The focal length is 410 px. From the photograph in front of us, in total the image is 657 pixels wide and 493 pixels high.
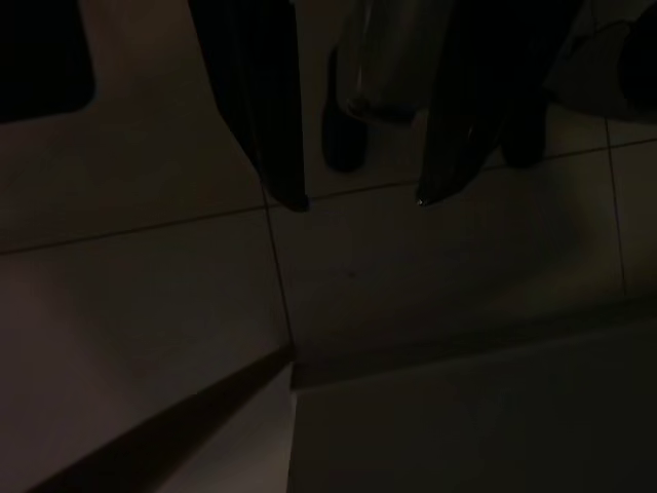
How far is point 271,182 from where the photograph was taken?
0.088 metres

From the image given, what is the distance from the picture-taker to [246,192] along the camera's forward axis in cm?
67.3

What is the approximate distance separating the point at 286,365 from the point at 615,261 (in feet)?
2.035

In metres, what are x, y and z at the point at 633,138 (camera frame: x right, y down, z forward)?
(0.520, -0.197, 0.686)

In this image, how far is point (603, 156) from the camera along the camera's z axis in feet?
2.264

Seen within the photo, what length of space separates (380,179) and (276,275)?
0.236m

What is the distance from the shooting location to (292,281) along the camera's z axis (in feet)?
2.267

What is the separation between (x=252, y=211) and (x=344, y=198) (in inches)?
6.08

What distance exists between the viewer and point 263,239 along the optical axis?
682mm

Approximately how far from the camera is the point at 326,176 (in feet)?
2.196

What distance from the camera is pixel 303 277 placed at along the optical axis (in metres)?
0.690

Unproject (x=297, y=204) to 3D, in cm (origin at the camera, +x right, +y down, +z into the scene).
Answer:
(-0.8, -1.2, 9.9)

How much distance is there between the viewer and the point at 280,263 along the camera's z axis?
0.687 m

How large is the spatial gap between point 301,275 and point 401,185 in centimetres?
22.5

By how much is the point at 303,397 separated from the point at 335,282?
0.197 metres

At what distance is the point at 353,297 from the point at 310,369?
14.0cm

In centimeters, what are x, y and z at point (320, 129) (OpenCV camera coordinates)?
(-1.3, -20.0, 65.8)

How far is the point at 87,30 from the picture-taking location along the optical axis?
0.646 metres
